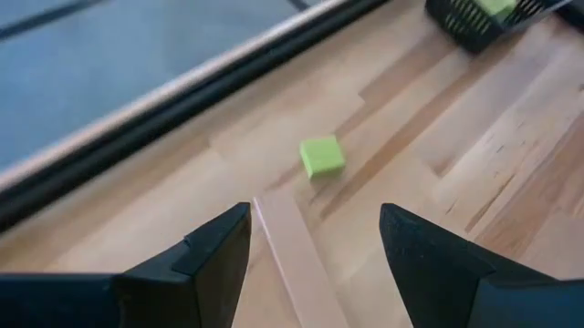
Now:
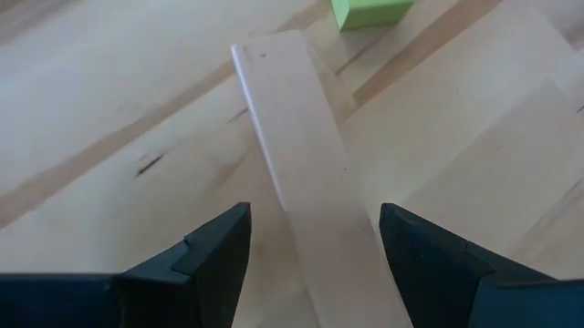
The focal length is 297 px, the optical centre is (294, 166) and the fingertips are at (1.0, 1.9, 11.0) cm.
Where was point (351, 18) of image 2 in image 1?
[315, 174]
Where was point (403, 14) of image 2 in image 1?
[343, 169]
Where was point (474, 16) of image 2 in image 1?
[382, 164]
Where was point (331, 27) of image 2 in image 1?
[304, 178]
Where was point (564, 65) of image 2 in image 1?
[435, 187]
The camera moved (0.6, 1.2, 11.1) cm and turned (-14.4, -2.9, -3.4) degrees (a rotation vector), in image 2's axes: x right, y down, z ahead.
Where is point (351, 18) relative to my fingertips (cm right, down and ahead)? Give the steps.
Same point in image 1: (315, 174)
Lens distortion: small
With the camera's turn undone = (315, 174) rotated by (14.4, 2.9, 3.4) degrees = (333, 100)
Shift in y = 100 - 18 = 82 px
Pixels from centre = 100 - 166 = -66 px
Depth = (focal length · move down - pixels from centre · move ahead) / shift = (297 · 1.2 - (-66) · 11.1) / 82 = (356.4 - (-732.6)) / 82 = 1089 / 82 = 13.3 cm
Right of the camera = (x - centre x) · depth / focal length = (351 - 294) · 13.3 / 297 = 2.6 cm
Down from the camera = (y - centre y) · depth / focal length = (18 - 166) · 13.3 / 297 = -6.6 cm
Offset = (right, down, depth) - fingertips = (2.6, -6.6, 13.3) - (1.0, 1.9, 11.0) = (1.6, -8.5, 2.3) cm
Between the fingers? no
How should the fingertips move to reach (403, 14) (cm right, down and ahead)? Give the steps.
Same point in image 1: (343, 169)
Lens distortion: small
With the camera's turn undone = (343, 169) rotated by (14.4, 2.9, 3.4) degrees = (362, 96)
Shift in y = 96 - 14 = 82 px
Pixels from centre = 96 - 166 = -70 px
Depth = (focal length · move down - pixels from centre · move ahead) / shift = (297 · 1.2 - (-70) · 11.1) / 82 = (356.4 - (-777)) / 82 = 1133.4 / 82 = 13.8 cm
Right of the camera = (x - centre x) · depth / focal length = (403 - 294) · 13.8 / 297 = 5.1 cm
Down from the camera = (y - centre y) · depth / focal length = (14 - 166) · 13.8 / 297 = -7.1 cm
Offset = (right, down, depth) - fingertips = (5.1, -7.1, 13.8) - (1.0, 1.9, 11.0) = (4.1, -9.0, 2.8) cm
Between the fingers? no
